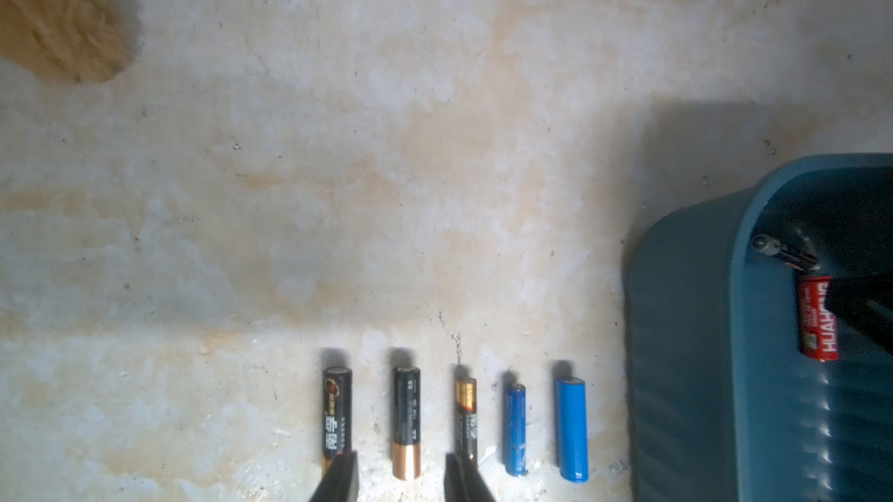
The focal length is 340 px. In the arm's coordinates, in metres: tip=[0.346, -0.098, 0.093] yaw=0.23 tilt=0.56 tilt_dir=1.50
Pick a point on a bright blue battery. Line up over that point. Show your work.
Bright blue battery: at (571, 389)
Going straight down, the gripper lands at: (384, 391)
Error right in the image ≈ 0.095 m
Error up in the image ≈ -0.001 m
Image right, in the arm's axes = (cos(yaw), sin(yaw)) = (cos(0.23), sin(0.23)) = (0.974, 0.228)
Image up, in the arm's axes = (-sin(yaw), cos(yaw)) = (-0.228, 0.974)
Move = error right × image right + error up × image up = 0.095 × (0.974, 0.228) + (-0.001) × (-0.228, 0.974) = (0.093, 0.021) m
New position = tip + move = (0.346, -0.098) + (0.093, 0.021) = (0.439, -0.077) m
Length of the move = √(0.093² + 0.021²) = 0.095 m
Already lined up (within 0.02 m)? 0.095 ≥ 0.02, so no
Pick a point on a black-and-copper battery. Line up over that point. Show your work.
Black-and-copper battery: at (407, 448)
Going straight down, the gripper lands at: (384, 391)
Error right in the image ≈ 0.009 m
Error up in the image ≈ -0.022 m
Image right, in the arm's axes = (cos(yaw), sin(yaw)) = (cos(0.23), sin(0.23)) = (0.974, 0.228)
Image up, in the arm's axes = (-sin(yaw), cos(yaw)) = (-0.228, 0.974)
Move = error right × image right + error up × image up = 0.009 × (0.974, 0.228) + (-0.022) × (-0.228, 0.974) = (0.014, -0.019) m
New position = tip + move = (0.346, -0.098) + (0.014, -0.019) = (0.360, -0.117) m
Length of the move = √(0.014² + (-0.019)²) = 0.024 m
Already lined up (within 0.02 m)? 0.024 ≥ 0.02, so no
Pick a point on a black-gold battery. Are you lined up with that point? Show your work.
Black-gold battery: at (465, 384)
Going straight down, the gripper lands at: (384, 391)
Error right in the image ≈ 0.040 m
Error up in the image ≈ 0.003 m
Image right, in the arm's axes = (cos(yaw), sin(yaw)) = (cos(0.23), sin(0.23)) = (0.974, 0.228)
Image up, in the arm's axes = (-sin(yaw), cos(yaw)) = (-0.228, 0.974)
Move = error right × image right + error up × image up = 0.040 × (0.974, 0.228) + 0.003 × (-0.228, 0.974) = (0.038, 0.012) m
New position = tip + move = (0.346, -0.098) + (0.038, 0.012) = (0.384, -0.086) m
Length of the move = √(0.038² + 0.012²) = 0.040 m
Lined up (within 0.02 m)? 0.040 ≥ 0.02, so no
